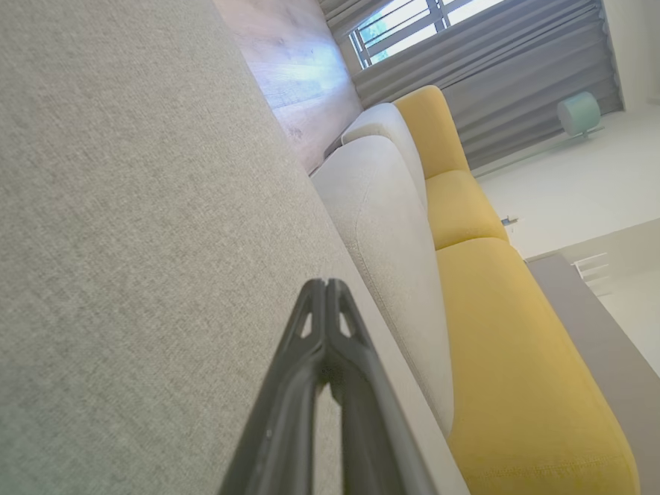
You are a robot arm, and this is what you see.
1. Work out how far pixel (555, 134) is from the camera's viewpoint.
3.32 m.
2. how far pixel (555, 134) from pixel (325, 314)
3.96 m.
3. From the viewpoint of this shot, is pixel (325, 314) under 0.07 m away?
No.
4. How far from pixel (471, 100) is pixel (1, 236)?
3.74 m.
